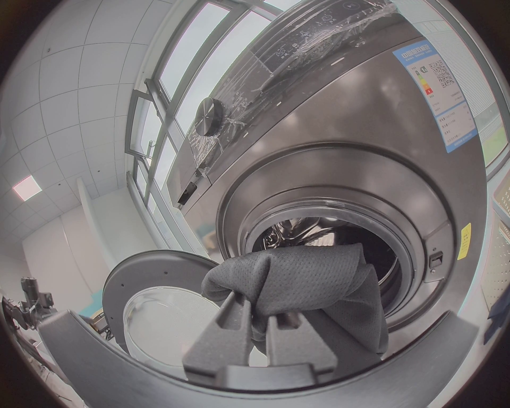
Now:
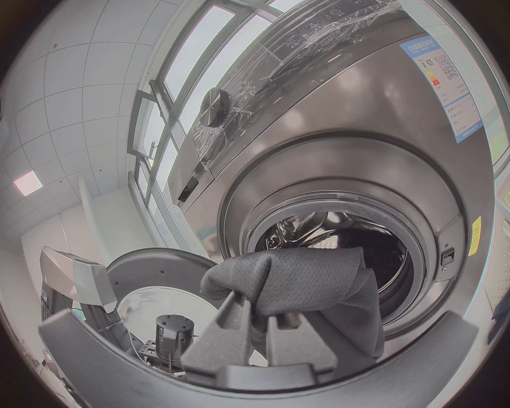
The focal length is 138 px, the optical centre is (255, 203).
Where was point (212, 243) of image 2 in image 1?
[212, 240]
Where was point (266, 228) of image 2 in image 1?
[262, 231]
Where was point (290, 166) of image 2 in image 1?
[282, 174]
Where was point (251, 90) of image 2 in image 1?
[243, 102]
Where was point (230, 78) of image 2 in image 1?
[223, 87]
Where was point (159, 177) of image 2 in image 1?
[157, 176]
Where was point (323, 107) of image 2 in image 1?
[313, 119]
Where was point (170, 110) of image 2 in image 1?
[167, 109]
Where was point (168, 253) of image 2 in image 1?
[171, 254]
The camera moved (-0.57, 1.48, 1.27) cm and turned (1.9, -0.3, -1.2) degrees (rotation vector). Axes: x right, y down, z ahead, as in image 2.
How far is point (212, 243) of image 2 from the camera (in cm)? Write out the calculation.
Match in image 1: (212, 240)
Lens distortion: small
Without the rotation = (212, 240) rotated by (-1.9, 0.3, 1.2) degrees = (212, 244)
Parallax in y = 244 - 243 = 1 px, too small to triangulate
Depth ~ 33.4 cm
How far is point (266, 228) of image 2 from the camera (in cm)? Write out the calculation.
Match in image 1: (262, 231)
Lens distortion: small
Without the rotation = (262, 231) rotated by (-1.9, 0.3, 1.2) degrees = (262, 236)
Parallax in y = 236 - 228 = 8 px, too small to triangulate
Depth ~ 21.6 cm
